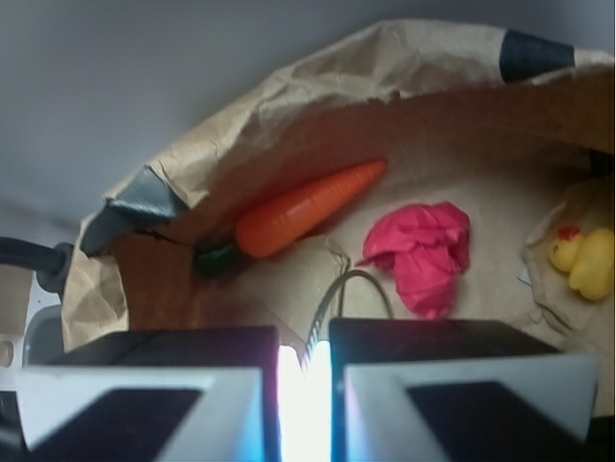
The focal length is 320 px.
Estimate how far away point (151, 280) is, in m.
0.17
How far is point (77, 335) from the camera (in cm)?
10.8
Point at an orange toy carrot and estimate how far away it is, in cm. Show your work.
Position in the image: (308, 206)
Edges: (195, 265), (384, 170)
Span in pixels = √((384 - 195)² + (265 - 170)²) = 212 px
Real span ≈ 12.8 cm
Distance = focal length × real span / span in pixels = 320 × 12.8 / 212 = 19.3 cm
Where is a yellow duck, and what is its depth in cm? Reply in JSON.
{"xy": [585, 259], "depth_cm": 13.2}
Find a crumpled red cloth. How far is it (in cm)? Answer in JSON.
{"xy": [423, 249], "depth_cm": 14.8}
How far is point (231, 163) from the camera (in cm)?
11.7
